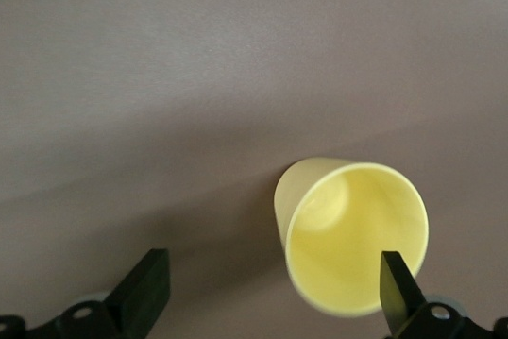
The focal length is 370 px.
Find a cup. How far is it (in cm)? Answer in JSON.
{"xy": [344, 211], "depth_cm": 26.3}
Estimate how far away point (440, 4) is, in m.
0.280
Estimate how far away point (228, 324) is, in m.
0.253
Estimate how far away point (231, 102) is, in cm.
24.4
